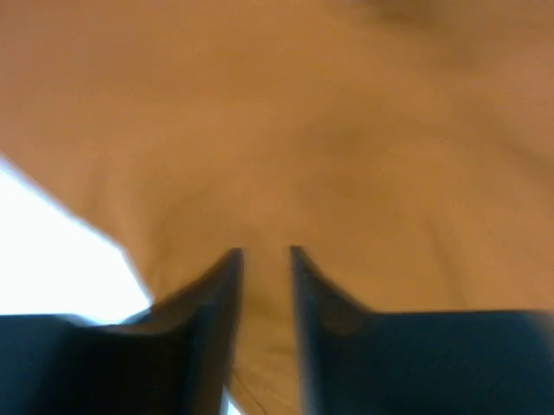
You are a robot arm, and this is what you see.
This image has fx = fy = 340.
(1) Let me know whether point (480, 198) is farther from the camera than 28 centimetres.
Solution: No.
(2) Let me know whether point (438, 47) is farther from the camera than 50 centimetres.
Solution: No.
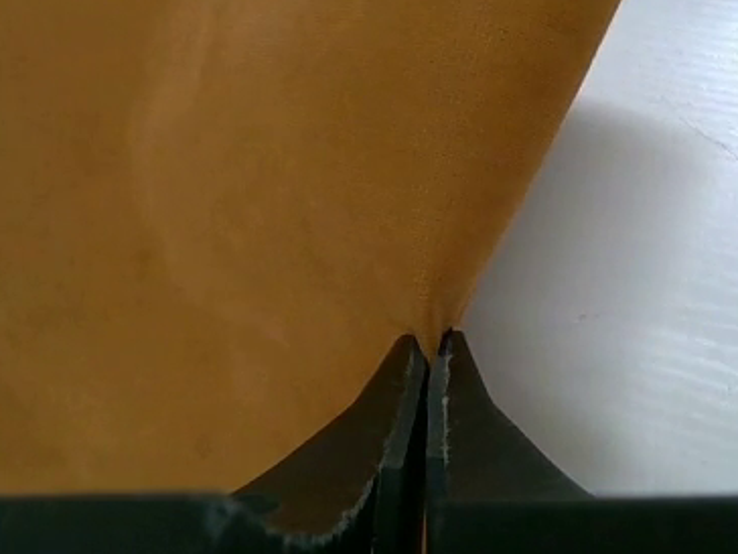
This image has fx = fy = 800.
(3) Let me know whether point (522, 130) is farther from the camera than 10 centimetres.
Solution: Yes.
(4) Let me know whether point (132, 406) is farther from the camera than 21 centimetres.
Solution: Yes.
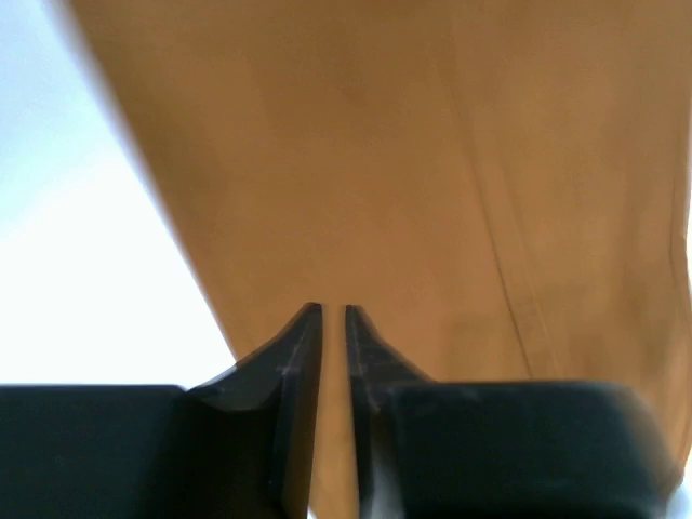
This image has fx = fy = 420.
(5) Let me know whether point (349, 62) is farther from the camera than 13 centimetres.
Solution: Yes.
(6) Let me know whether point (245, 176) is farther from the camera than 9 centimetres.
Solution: Yes.
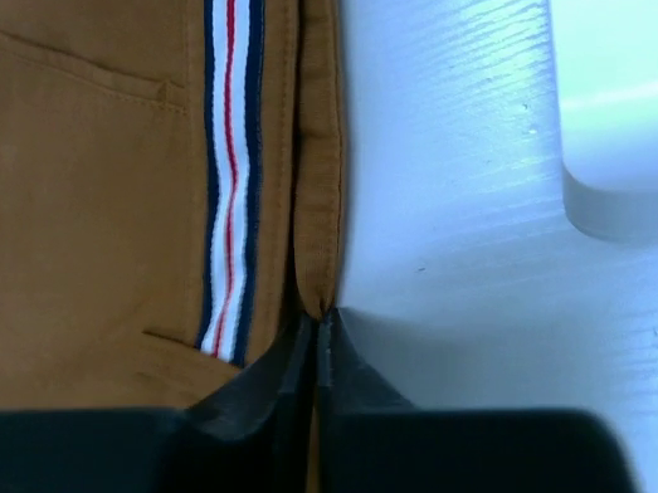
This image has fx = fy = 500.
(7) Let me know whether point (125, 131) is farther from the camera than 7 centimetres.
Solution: Yes.
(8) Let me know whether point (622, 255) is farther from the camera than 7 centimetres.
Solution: Yes.
